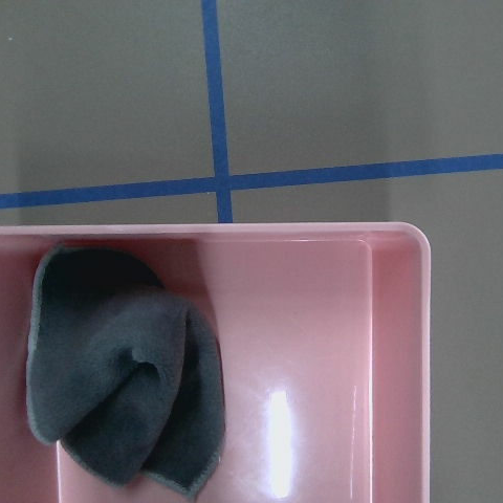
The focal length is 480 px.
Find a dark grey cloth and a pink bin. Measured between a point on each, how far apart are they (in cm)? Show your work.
Dark grey cloth: at (126, 367), depth ≈ 28.1 cm
Pink bin: at (397, 367), depth ≈ 27.6 cm
Gap in the image plane ≈ 15.6 cm
Depth gap = 28.1 - 27.6 = 0.5 cm
Distance = sqrt(gap in the image plane^2 + depth gap^2) = sqrt(15.6^2 + 0.5^2) = 15.6 cm
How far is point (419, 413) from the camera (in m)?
0.236
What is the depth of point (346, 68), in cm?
32.3
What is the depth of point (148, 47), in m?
0.326
